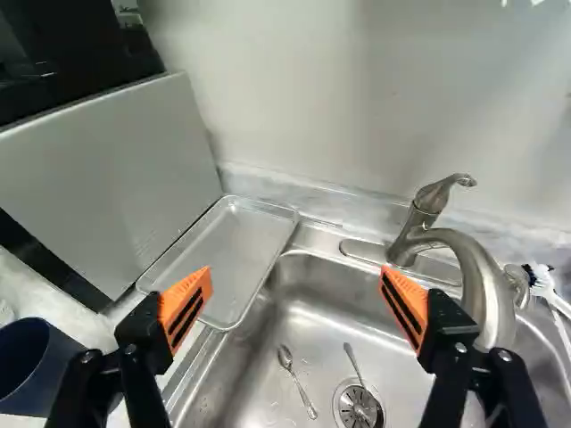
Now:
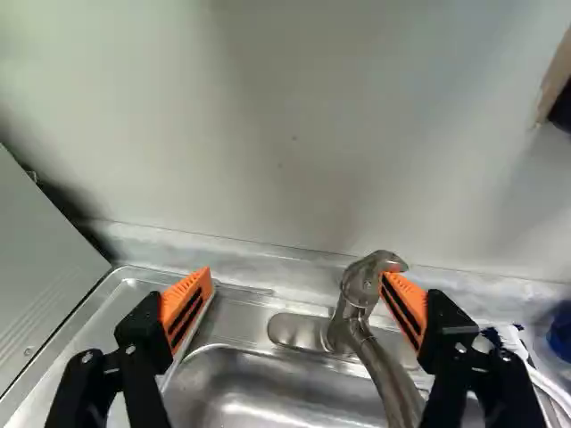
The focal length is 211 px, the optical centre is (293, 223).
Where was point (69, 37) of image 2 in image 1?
[257, 15]
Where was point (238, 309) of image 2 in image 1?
[316, 233]
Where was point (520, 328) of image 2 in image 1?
[551, 268]
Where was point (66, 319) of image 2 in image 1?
[196, 221]
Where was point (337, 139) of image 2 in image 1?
[426, 96]
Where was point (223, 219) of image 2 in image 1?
[316, 161]
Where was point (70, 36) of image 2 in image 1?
[258, 14]
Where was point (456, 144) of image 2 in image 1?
[513, 104]
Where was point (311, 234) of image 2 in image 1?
[384, 178]
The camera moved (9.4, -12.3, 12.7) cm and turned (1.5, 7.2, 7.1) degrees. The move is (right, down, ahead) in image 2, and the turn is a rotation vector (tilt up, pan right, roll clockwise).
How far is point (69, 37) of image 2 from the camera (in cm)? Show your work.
Match in image 1: (257, 15)
Lens distortion: too large to triangulate
Estimated depth: about 20.5 cm
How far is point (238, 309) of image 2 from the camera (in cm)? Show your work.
Match in image 1: (316, 233)
Lens distortion: small
Without the rotation = (316, 233) rotated by (-1.5, -7.2, -7.1) degrees = (291, 237)
Parallax in y = 237 - 309 = -72 px
Pixels from centre = 237 - 223 = 14 px
Depth = (focal length * move down - pixels from centre * move ahead) / parallax = (211 * (-12.3) - 14 * 12.7) / (-72) = (-2595.3 - 177.8) / (-72) = -2773.1 / (-72) = 38.5 cm
